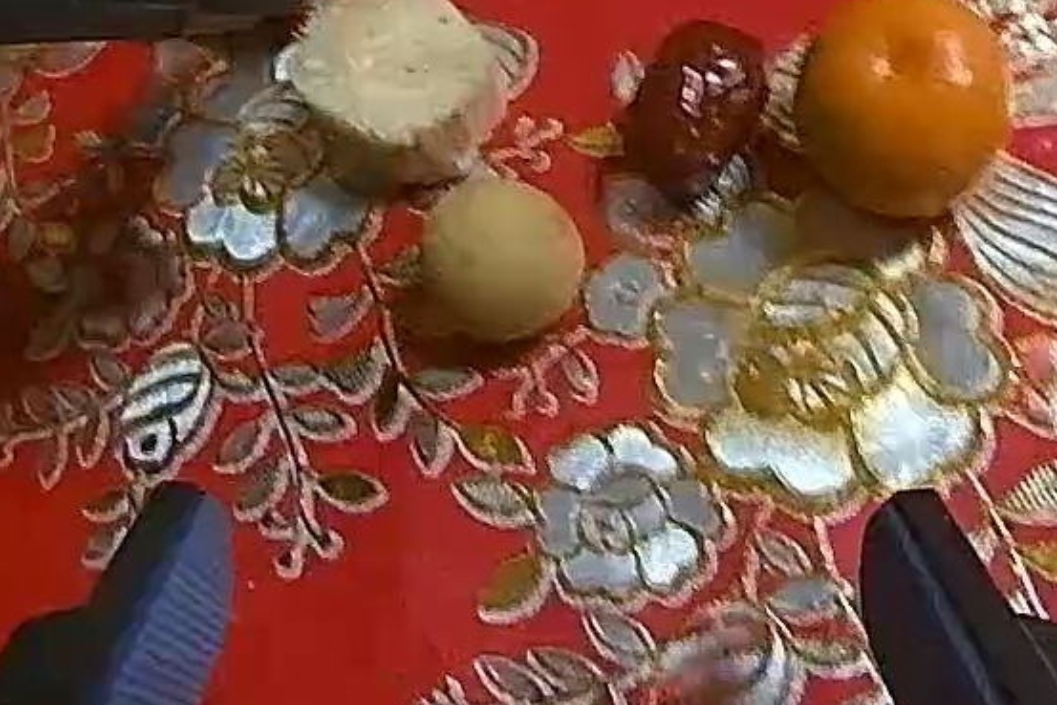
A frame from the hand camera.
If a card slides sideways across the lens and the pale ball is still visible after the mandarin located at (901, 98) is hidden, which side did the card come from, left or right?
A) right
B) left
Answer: A
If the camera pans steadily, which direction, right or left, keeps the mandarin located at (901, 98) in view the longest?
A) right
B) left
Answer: A
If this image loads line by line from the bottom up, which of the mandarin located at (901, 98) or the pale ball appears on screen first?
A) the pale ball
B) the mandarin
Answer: A
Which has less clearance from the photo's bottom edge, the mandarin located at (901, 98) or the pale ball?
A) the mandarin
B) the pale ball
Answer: B
